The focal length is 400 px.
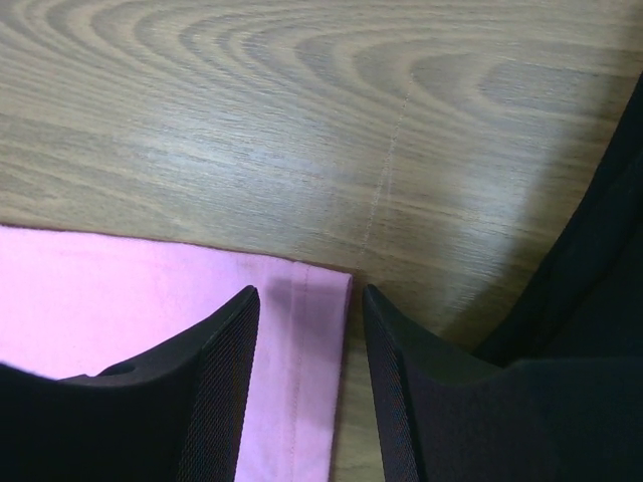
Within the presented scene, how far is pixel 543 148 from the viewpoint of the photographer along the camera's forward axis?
130 mm

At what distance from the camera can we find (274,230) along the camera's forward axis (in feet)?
0.511

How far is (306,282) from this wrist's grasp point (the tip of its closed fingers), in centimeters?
0.9

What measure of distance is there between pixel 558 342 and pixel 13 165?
0.729 ft

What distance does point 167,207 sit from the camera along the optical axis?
0.164m

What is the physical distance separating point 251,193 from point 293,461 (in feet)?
0.387

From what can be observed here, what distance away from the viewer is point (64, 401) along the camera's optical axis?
1.76 inches

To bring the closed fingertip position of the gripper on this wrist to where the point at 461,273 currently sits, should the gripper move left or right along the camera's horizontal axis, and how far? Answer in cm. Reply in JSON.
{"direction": "right", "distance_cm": 5.5}

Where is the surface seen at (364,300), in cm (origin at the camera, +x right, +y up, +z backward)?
(1.5, -2.1, -14.9)

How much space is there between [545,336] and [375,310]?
0.046 metres

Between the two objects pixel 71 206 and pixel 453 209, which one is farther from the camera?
pixel 71 206

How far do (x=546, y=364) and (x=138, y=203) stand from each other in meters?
0.167

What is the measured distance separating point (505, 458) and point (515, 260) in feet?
0.362

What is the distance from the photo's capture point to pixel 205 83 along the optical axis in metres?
0.151

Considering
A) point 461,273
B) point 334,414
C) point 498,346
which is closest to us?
point 498,346

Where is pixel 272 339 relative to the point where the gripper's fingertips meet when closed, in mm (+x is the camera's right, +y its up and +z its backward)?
(-16, -21, -16)

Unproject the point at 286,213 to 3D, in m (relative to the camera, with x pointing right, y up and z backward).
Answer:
(-0.014, 0.012, -0.153)

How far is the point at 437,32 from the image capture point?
13.1 centimetres

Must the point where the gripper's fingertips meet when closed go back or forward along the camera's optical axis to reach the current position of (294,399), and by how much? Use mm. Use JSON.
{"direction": "forward", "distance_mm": 19}

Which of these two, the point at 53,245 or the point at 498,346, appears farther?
the point at 53,245

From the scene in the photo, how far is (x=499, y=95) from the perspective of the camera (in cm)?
13.0

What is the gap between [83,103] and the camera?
0.538 feet

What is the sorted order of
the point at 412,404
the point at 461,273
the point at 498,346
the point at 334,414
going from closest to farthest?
the point at 412,404 < the point at 498,346 < the point at 461,273 < the point at 334,414

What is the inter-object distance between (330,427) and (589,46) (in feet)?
0.546

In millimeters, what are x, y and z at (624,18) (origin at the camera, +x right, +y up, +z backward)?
(91, 68, -119)

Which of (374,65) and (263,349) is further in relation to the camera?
(263,349)

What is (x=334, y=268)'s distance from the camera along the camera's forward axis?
15.4cm
